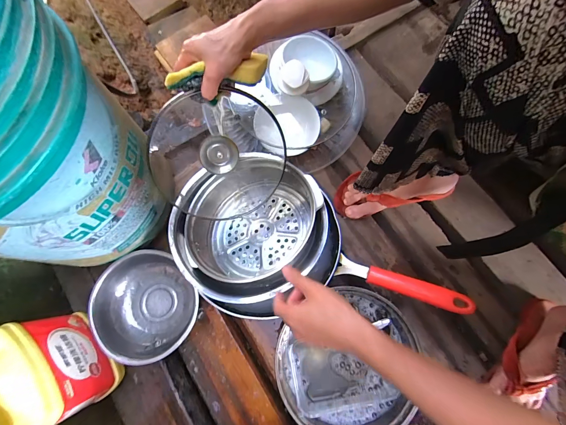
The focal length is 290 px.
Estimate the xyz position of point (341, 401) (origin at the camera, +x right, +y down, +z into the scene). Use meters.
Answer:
(0.096, 0.310, 0.477)

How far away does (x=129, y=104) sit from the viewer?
1.583 metres

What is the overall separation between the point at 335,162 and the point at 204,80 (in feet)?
1.061

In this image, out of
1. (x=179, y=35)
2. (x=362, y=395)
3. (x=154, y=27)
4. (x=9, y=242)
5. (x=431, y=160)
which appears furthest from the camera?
(x=154, y=27)

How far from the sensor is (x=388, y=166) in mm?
376

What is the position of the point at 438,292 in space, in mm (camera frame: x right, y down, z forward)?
(246, 125, 458)

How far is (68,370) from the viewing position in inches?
16.13

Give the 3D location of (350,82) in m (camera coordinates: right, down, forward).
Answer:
(0.148, -0.285, 0.636)

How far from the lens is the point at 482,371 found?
0.515 meters

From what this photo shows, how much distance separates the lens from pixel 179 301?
55.3 cm

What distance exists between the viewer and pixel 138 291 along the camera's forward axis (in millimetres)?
558

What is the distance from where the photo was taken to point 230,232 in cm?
56.3

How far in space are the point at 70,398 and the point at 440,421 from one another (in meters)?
0.448

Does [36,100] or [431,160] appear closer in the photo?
[36,100]

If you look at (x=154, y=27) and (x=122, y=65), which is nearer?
(x=122, y=65)

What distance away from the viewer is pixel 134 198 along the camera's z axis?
17.31 inches

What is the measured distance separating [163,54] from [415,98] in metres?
1.613

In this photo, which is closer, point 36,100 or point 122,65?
point 36,100

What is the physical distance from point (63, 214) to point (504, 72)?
1.492 ft

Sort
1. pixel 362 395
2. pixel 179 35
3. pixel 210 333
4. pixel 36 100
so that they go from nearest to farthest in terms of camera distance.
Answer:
pixel 36 100 → pixel 362 395 → pixel 210 333 → pixel 179 35

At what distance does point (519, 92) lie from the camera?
0.729 feet

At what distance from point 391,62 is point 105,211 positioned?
666mm

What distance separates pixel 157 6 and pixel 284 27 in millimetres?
2373
